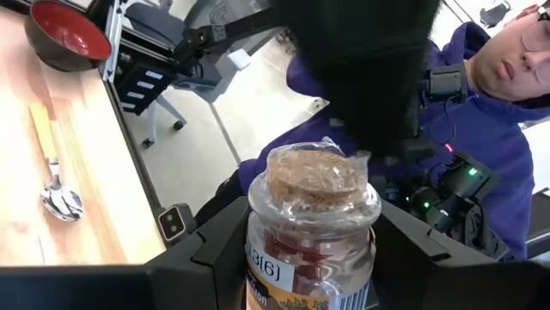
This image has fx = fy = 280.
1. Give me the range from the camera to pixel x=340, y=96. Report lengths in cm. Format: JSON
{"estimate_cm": 7}
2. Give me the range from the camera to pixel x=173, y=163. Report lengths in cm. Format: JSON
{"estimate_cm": 176}
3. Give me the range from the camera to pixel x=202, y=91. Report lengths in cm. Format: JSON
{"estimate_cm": 170}
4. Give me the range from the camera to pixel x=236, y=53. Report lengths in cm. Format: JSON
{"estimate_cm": 147}
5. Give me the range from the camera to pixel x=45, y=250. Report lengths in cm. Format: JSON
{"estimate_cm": 31}
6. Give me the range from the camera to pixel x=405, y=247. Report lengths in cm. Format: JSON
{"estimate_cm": 7}
